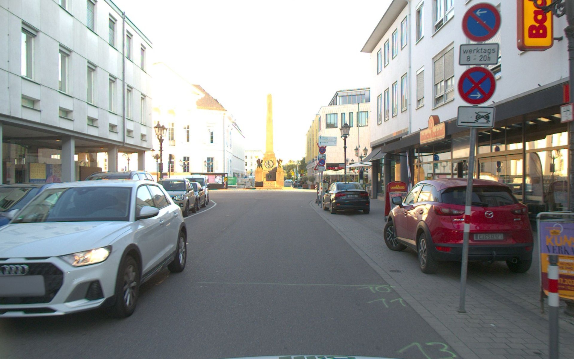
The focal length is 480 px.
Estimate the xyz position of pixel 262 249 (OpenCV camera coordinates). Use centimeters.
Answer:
(-63, 153, 1066)

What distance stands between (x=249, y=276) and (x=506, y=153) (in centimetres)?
1099

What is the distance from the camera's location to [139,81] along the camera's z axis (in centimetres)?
3447

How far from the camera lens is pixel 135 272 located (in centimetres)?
554

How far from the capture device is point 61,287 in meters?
4.96

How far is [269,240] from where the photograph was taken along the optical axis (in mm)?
12131

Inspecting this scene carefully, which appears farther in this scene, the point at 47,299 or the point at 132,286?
the point at 132,286

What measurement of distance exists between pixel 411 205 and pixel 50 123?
58.0ft

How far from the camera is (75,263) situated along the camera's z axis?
4.99 m

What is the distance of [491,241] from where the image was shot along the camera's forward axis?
7382mm

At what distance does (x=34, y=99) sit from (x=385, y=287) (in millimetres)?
18233

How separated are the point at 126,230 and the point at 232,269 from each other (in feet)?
9.67

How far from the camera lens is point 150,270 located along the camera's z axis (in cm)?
601

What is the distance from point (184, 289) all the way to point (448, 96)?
17263 mm

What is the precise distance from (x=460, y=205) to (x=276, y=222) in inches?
398

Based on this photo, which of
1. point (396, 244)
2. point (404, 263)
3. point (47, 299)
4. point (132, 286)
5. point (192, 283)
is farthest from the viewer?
point (396, 244)

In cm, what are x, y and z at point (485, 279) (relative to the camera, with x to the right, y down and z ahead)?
(309, 156, 770)

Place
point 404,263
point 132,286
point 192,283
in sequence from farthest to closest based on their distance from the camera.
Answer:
point 404,263 > point 192,283 > point 132,286

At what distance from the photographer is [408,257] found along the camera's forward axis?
9670mm

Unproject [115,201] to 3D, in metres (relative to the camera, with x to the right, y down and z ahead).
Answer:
(-2.96, 0.39, 8.12)

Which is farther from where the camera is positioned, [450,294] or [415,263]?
[415,263]

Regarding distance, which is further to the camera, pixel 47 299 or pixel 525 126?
pixel 525 126

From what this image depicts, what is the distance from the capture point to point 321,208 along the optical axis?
86.6 ft
